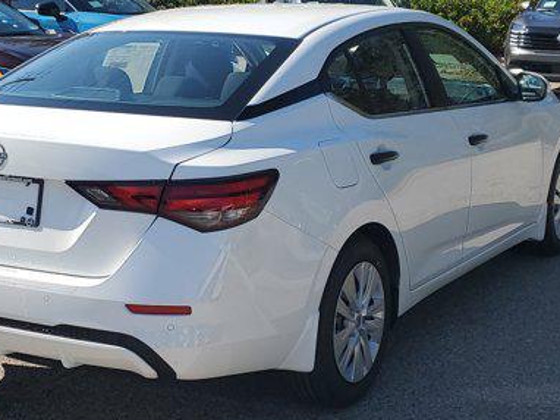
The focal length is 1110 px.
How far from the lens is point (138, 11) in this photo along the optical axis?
1526 cm

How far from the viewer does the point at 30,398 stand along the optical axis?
4.62 m

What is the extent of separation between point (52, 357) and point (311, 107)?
1421 mm

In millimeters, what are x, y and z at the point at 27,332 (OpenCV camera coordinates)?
(-900, 436, 3908)

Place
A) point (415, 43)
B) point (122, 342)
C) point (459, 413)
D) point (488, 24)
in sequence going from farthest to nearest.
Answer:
1. point (488, 24)
2. point (415, 43)
3. point (459, 413)
4. point (122, 342)

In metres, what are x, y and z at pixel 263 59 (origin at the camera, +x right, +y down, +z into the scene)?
(-0.07, -0.62, 4.54)

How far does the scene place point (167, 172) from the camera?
379 centimetres

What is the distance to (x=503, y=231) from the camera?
6061 millimetres

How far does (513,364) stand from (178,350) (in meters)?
1.95

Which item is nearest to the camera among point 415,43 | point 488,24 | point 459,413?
point 459,413

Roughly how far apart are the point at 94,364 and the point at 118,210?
56cm

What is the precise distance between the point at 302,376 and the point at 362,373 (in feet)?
1.24

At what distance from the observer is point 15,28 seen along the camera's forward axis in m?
11.3

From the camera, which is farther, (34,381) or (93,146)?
(34,381)

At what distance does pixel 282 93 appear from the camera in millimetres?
4367

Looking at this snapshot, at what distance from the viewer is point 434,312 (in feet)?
19.3

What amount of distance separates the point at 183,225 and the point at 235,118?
1.91ft

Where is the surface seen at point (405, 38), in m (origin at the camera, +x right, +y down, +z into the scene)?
(0.61, -0.83, 5.36)

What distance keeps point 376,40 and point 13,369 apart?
2.23 metres

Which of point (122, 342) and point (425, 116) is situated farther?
point (425, 116)

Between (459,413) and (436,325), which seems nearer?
(459,413)

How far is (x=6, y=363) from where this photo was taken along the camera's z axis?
4988 millimetres

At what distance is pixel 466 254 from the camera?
5607mm
